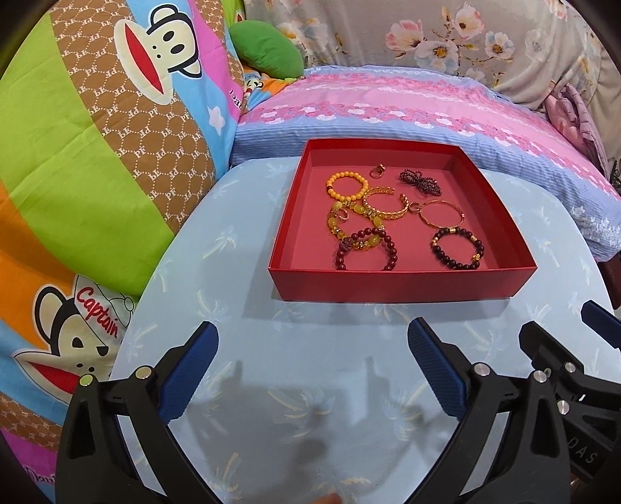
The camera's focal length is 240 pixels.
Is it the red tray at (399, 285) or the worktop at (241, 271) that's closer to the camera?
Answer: the red tray
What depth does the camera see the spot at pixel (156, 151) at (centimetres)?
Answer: 25.4 cm
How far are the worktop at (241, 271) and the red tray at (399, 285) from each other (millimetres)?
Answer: 157 mm
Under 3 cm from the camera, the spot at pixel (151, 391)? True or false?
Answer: false
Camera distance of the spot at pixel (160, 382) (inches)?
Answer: 2.4 in
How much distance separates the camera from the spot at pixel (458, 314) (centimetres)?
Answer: 18.1 cm
